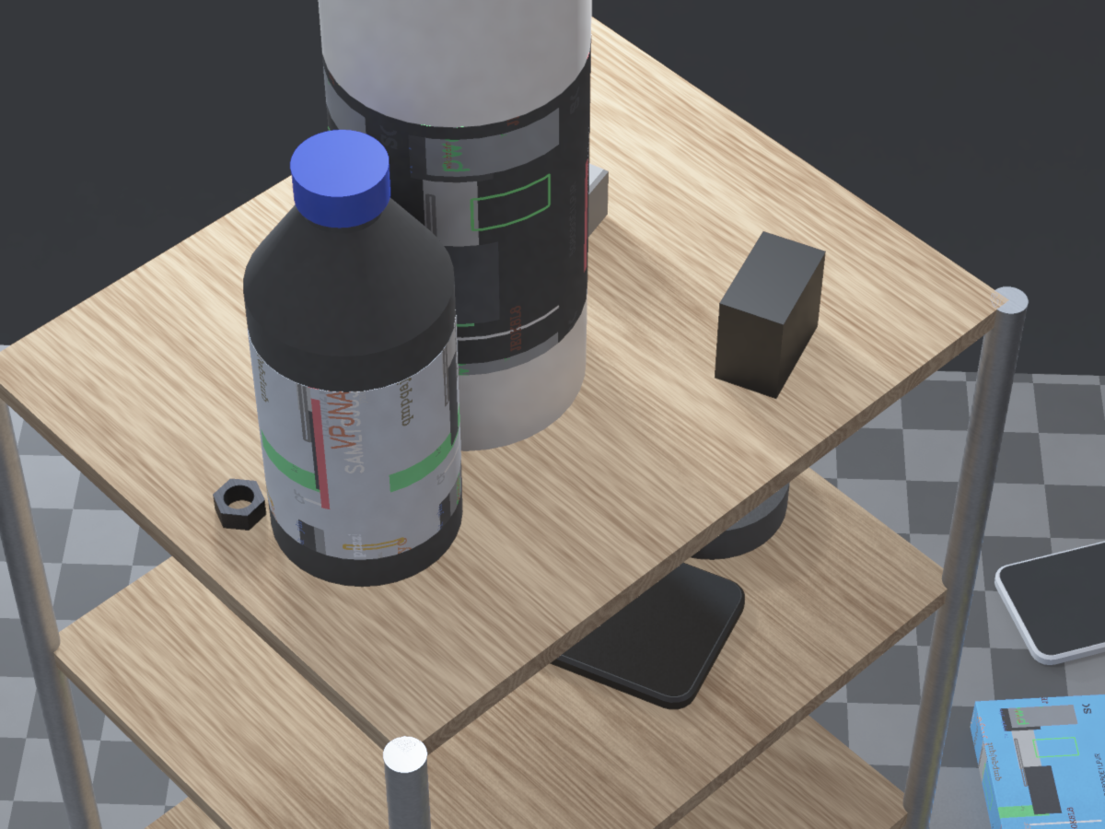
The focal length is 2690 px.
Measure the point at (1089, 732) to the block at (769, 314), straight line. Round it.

61 cm.

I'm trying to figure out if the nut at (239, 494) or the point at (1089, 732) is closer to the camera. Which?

The nut at (239, 494).

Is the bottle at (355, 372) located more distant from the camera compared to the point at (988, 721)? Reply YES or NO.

NO.

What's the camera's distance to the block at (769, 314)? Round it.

96 cm.

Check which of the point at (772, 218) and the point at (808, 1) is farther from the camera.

The point at (808, 1).

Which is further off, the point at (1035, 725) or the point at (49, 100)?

The point at (49, 100).

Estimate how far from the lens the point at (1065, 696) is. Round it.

150 cm.

